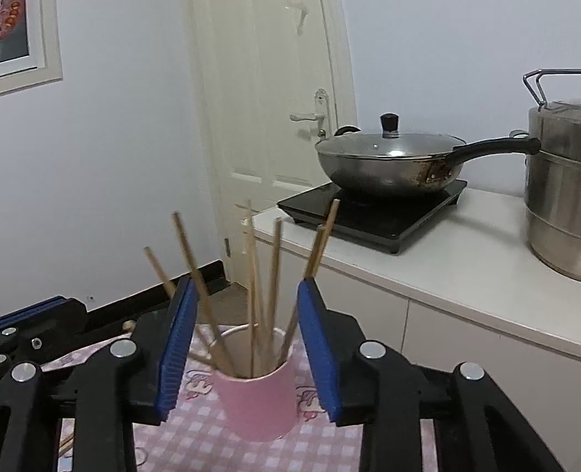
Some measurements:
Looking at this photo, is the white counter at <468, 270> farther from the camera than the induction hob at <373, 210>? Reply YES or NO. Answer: NO
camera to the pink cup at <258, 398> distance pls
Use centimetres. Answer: approx. 28.1 centimeters
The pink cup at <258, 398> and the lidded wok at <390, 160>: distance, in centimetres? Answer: approx. 42.1 centimeters
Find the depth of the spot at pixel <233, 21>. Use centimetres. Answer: approx. 121.0 centimeters
